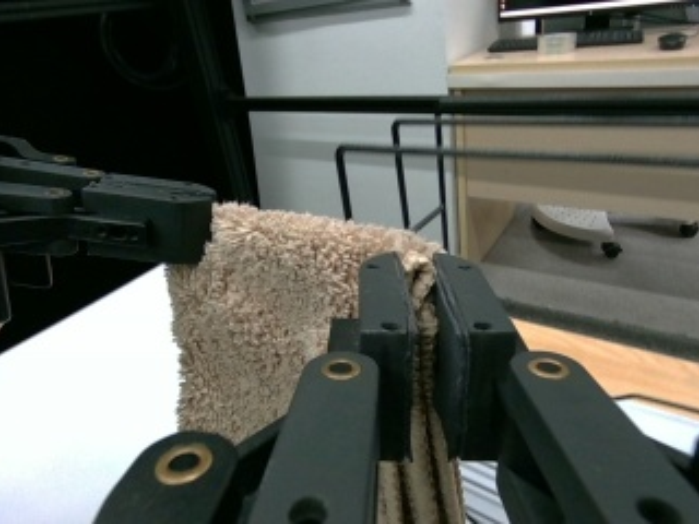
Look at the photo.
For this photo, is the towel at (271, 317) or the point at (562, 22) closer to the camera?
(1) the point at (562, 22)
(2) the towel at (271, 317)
(2) the towel at (271, 317)

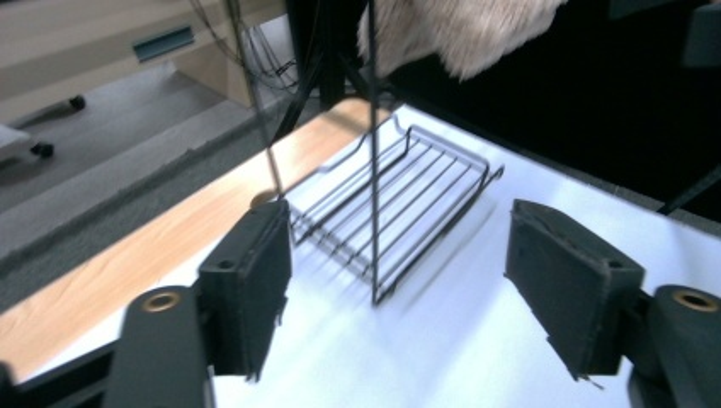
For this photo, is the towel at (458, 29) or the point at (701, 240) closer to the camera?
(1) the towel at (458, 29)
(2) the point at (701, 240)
(1) the towel at (458, 29)

